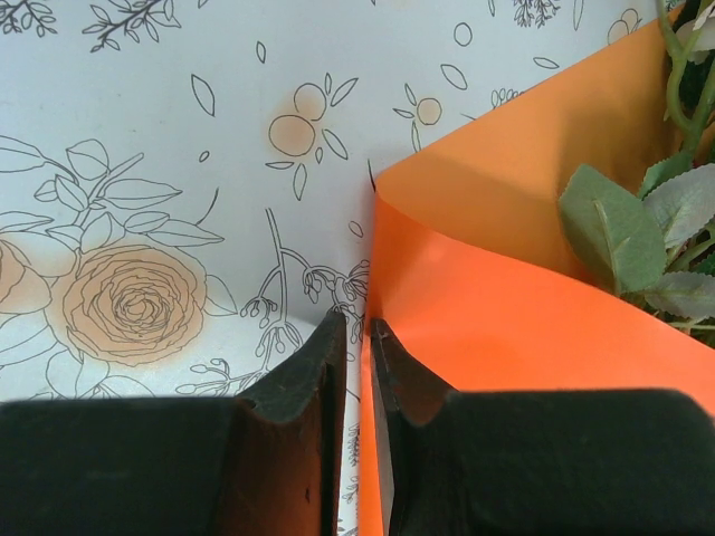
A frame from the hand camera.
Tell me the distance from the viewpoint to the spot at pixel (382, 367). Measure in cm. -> The spot at pixel (382, 367) sits about 9.7 centimeters away.
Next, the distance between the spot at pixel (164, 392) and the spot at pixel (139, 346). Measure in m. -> It comes to 0.019 meters.
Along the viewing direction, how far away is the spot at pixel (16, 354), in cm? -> Estimated at 11.6 centimeters.
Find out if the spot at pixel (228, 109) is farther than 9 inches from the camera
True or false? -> false
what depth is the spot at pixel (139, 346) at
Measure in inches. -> Looks like 5.0 inches.
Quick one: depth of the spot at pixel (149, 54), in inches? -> 3.9 inches or so.
